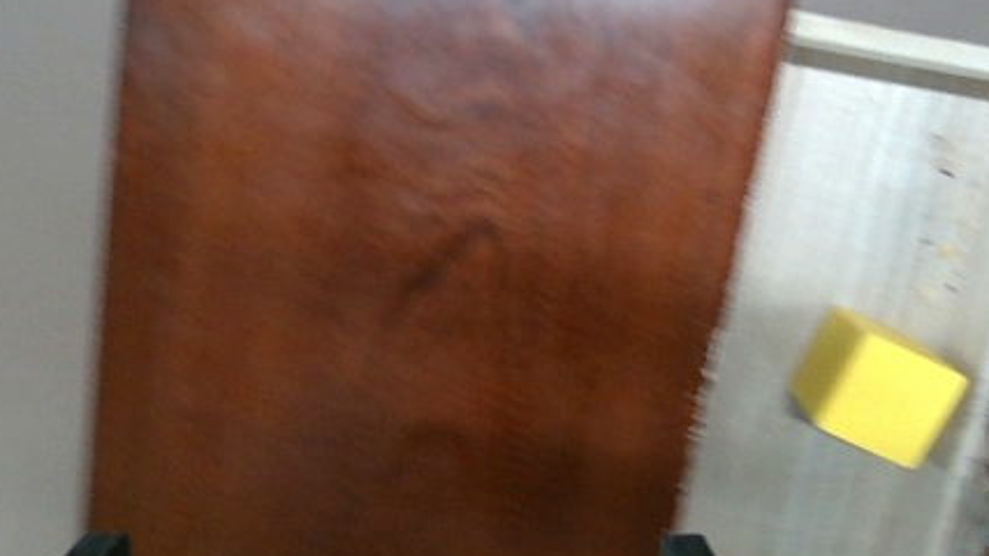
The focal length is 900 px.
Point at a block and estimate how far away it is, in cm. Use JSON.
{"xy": [878, 383], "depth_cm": 39.3}
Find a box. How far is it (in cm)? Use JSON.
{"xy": [425, 334], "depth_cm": 36.6}
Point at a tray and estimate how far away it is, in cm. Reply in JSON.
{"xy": [865, 195], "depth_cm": 42.6}
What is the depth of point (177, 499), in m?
0.393
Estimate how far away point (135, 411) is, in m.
0.387
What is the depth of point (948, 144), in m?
0.419
